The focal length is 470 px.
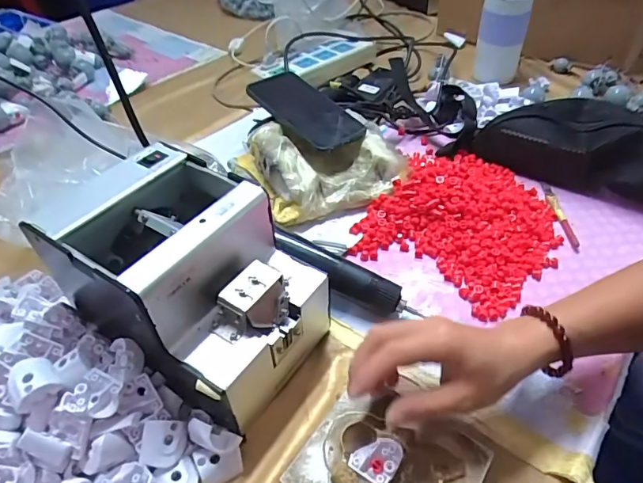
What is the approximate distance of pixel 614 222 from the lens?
533 mm

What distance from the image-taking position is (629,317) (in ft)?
1.073

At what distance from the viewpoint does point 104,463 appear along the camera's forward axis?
0.334m

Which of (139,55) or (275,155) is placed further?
(139,55)

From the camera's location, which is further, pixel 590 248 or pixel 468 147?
pixel 468 147

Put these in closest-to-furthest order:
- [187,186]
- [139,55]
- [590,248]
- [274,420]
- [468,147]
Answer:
1. [274,420]
2. [187,186]
3. [590,248]
4. [468,147]
5. [139,55]

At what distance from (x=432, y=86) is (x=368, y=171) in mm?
301

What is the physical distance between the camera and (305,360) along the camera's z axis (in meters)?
0.409

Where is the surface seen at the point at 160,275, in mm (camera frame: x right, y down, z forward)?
(-108, 23, 321)

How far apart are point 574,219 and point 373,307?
28.5 centimetres

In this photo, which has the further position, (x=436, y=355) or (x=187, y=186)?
(x=187, y=186)

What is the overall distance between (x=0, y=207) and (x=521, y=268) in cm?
52.2

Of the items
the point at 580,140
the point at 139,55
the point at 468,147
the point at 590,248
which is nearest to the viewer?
the point at 590,248

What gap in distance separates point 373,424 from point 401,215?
0.833 feet

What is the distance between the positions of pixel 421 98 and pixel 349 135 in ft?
0.871

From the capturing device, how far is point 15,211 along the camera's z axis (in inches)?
18.67

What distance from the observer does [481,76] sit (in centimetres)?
88.2

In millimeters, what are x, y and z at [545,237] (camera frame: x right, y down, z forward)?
(251, -4, 507)

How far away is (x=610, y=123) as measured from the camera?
0.566m

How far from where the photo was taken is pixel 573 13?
0.845 meters

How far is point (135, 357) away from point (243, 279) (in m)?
0.099

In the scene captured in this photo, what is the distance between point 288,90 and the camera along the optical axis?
657 millimetres

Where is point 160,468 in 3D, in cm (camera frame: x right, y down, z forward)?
(-11.3, 15.9, 33.5)
